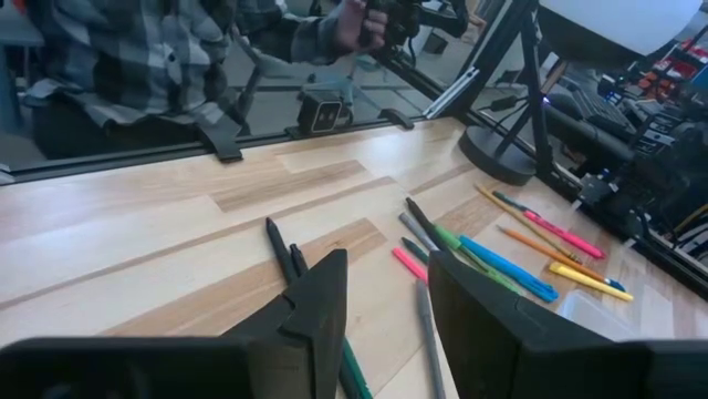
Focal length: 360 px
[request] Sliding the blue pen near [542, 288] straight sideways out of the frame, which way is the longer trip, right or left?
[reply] left
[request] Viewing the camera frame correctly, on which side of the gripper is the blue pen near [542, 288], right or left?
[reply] right
